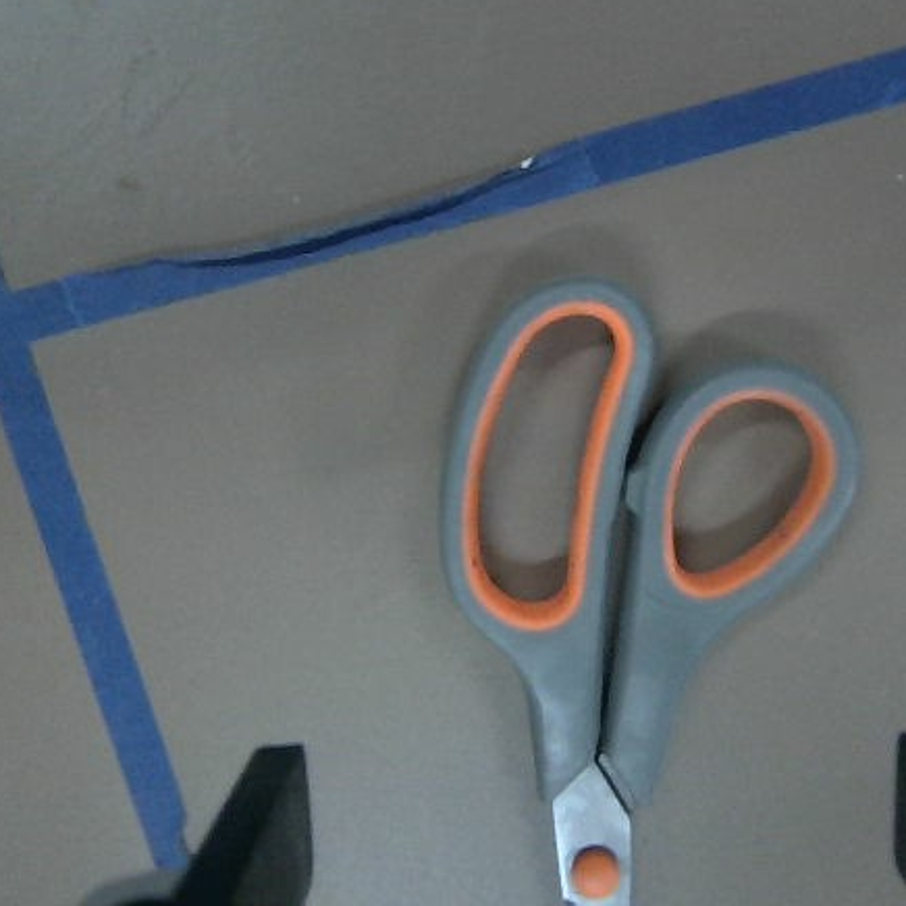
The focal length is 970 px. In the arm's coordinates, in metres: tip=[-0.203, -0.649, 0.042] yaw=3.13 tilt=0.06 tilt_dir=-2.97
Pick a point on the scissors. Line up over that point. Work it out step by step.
Scissors: at (599, 724)
Going straight down, the gripper lands at: (576, 692)
Gap right in the image ≈ 0.005 m
Gap up in the image ≈ -0.008 m
Image right, in the arm's axes = (cos(yaw), sin(yaw)) = (cos(3.13), sin(3.13)) = (-1.000, 0.012)
Image up, in the arm's axes = (-sin(yaw), cos(yaw)) = (-0.012, -1.000)
Move = gap right × image right + gap up × image up = 0.005 × (-1.000, 0.012) + (-0.008) × (-0.012, -1.000) = (-0.005, 0.008) m
Target = tip + move = (-0.203, -0.649) + (-0.005, 0.008) = (-0.208, -0.641) m
Distance to move = √((-0.005)² + 0.008²) = 0.009 m
Lined up before moving (within 0.02 m)? 0.009 < 0.02, so yes
